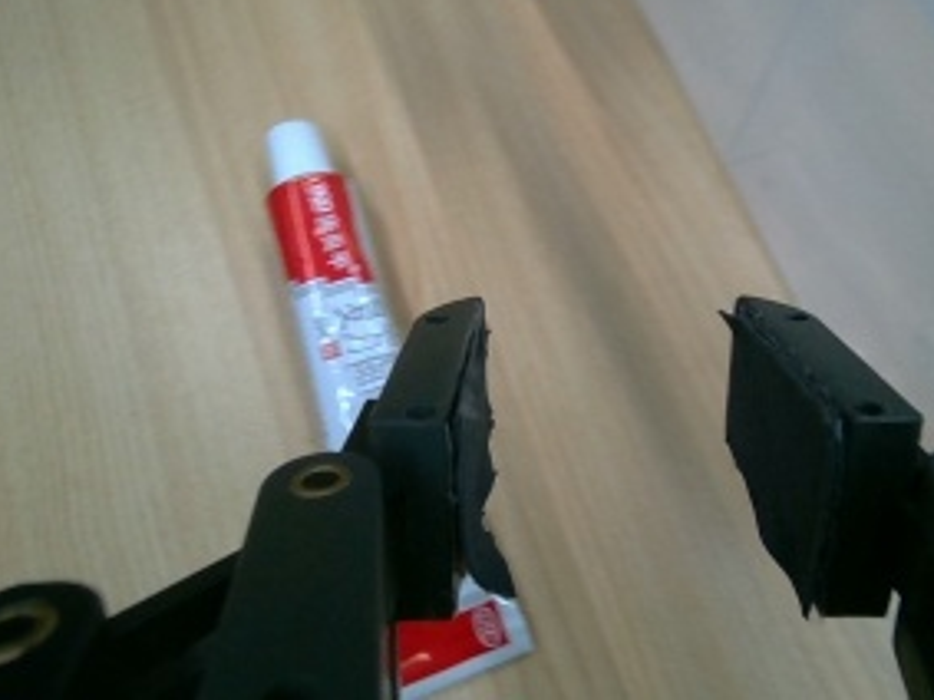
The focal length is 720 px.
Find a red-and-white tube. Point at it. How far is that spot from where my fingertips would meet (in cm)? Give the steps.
Where the fingertips would meet: pixel (606, 346), depth ≈ 11.2 cm
Red-and-white tube: pixel (338, 302), depth ≈ 15.8 cm
Forward = object depth - fingertip depth = 15.8 - 11.2 = 4.6 cm
Right of the fingertips ≈ -5.5 cm
Down from the fingertips ≈ -0.7 cm
Straight-line distance = √(forward² + right² + down²) = √(4.6² + (-5.5)² + (-0.7)²) = 7.2 cm
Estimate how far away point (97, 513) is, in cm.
16.1
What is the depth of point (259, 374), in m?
0.172
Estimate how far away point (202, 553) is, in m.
0.159
